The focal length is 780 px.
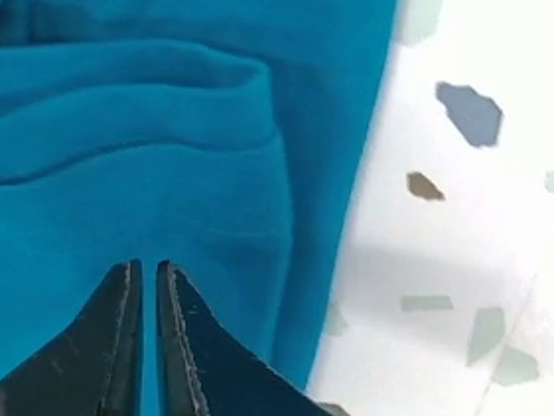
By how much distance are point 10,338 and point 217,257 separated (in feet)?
0.208

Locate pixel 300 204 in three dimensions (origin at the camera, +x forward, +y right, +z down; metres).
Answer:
(0.171, 0.005, -0.001)

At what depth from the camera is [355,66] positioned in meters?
0.162

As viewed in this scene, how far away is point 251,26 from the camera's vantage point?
0.162 m

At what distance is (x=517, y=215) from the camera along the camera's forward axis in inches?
6.60

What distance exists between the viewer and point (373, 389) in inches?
7.32

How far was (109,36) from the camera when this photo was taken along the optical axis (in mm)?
168

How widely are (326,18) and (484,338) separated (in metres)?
0.077

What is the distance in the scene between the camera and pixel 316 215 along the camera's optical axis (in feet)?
0.564

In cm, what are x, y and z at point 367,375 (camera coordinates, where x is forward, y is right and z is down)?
(18.5, 2.0, 3.9)

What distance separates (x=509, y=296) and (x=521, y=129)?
0.036 meters

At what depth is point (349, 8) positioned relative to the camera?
0.159 m

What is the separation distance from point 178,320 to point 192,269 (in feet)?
0.219

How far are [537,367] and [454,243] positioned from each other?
0.106 feet

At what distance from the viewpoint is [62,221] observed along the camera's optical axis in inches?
7.07

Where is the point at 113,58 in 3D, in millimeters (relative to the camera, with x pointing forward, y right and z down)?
(166, -36, -33)

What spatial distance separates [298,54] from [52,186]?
64 mm

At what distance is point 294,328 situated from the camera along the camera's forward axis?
0.594 ft
